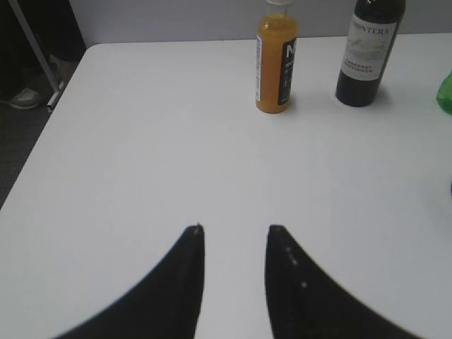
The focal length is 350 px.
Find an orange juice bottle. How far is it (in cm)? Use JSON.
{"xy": [275, 57], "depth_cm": 44.5}
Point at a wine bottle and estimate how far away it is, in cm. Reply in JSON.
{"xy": [369, 53], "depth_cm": 44.7}
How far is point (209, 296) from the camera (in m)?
0.32
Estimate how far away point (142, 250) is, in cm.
35.4
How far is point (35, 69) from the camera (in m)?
1.94
